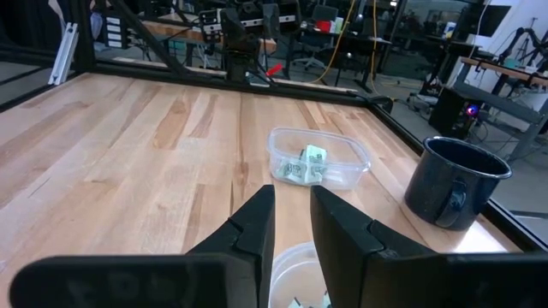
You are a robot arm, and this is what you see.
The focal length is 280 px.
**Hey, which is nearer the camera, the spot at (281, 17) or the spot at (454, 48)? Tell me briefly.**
The spot at (281, 17), I think.

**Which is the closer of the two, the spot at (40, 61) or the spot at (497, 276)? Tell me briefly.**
The nearer one is the spot at (497, 276).

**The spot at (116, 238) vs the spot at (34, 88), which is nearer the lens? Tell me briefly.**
the spot at (116, 238)

